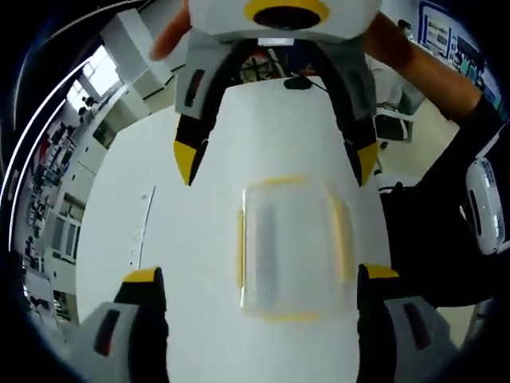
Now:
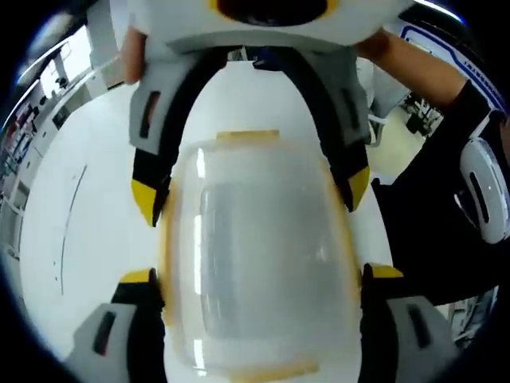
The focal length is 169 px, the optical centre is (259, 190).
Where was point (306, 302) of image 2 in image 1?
[321, 282]
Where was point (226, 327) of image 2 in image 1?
[271, 295]
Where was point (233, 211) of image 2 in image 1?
[279, 222]
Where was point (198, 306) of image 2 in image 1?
[255, 282]
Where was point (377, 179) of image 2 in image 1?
[399, 183]
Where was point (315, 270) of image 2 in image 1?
[329, 261]
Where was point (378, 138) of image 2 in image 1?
[410, 134]
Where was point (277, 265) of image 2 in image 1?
[305, 256]
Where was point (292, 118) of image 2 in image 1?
[321, 144]
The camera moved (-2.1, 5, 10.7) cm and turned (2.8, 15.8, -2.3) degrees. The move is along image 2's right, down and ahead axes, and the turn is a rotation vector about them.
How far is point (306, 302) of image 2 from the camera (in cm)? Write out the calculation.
In image 1: (321, 282)
Lens distortion: too large to triangulate
Depth by eye ≈ 15.1 cm
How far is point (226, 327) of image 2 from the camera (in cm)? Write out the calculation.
In image 1: (271, 295)
Lens distortion: too large to triangulate
Depth by eye ≈ 13.3 cm
